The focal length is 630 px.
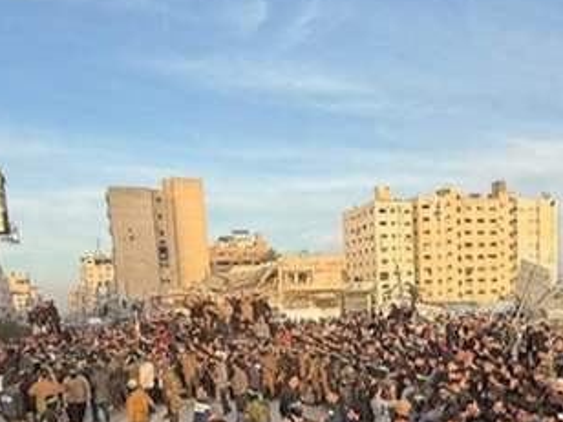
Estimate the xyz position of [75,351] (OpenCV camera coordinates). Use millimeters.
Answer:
(-5500, 4052, 18351)

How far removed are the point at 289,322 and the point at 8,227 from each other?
12.3m

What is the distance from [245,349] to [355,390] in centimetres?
549

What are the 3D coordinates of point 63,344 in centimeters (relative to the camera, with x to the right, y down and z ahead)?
(-666, 439, 2098)

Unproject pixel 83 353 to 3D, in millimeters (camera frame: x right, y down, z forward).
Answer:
(-5154, 3987, 17804)

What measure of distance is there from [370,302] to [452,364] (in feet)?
105

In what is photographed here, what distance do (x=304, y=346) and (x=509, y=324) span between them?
1061 centimetres

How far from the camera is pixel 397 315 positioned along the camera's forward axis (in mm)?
28661

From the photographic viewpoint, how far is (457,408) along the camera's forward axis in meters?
7.94

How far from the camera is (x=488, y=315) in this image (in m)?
35.6

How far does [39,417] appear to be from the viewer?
1199 centimetres

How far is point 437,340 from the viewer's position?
1795 centimetres

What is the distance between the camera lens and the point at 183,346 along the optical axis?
16990mm

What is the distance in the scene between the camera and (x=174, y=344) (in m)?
17.7

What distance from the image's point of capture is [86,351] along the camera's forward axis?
18.1 m

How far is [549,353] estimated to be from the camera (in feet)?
40.1
